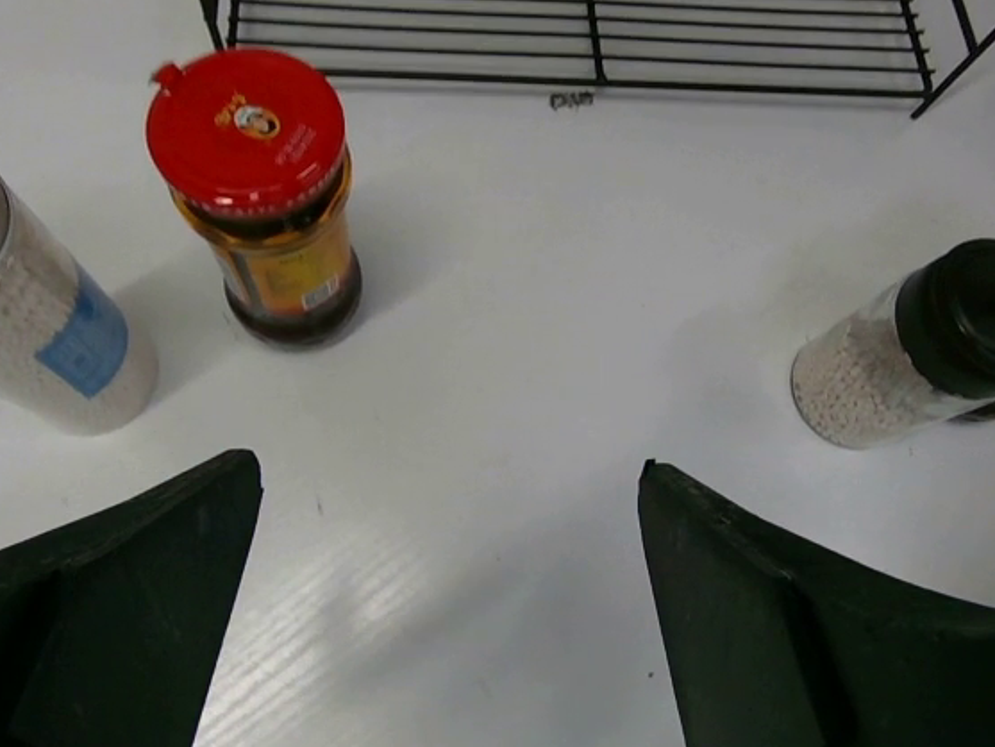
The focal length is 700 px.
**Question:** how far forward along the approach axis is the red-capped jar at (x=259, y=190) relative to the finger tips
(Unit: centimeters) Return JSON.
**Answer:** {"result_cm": 11.3}

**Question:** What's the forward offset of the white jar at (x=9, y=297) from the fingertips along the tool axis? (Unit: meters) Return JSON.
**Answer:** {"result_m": 0.082}

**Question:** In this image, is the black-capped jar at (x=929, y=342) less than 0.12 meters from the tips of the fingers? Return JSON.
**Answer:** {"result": false}

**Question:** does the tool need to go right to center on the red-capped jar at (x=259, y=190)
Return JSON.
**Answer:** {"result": false}

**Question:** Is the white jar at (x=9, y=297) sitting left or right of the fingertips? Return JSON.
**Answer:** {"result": "left"}

